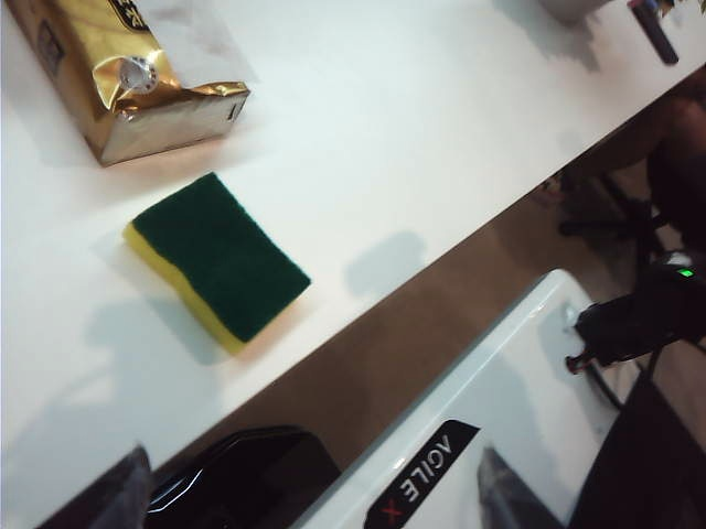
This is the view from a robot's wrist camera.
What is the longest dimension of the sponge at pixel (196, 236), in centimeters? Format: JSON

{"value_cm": 10.1}

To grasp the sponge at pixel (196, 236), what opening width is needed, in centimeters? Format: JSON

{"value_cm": 6.8}

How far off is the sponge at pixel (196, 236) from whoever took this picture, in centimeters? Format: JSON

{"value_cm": 31.7}

